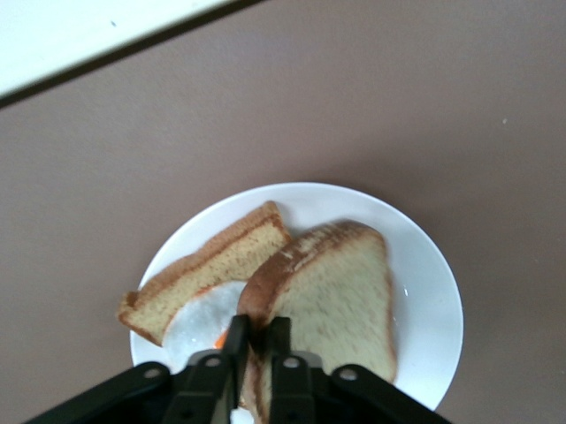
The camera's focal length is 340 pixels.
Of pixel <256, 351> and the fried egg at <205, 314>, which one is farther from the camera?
the fried egg at <205, 314>
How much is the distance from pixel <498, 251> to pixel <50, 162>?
331 millimeters
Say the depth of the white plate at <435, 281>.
226 millimeters
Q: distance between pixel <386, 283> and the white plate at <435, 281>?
40 millimeters
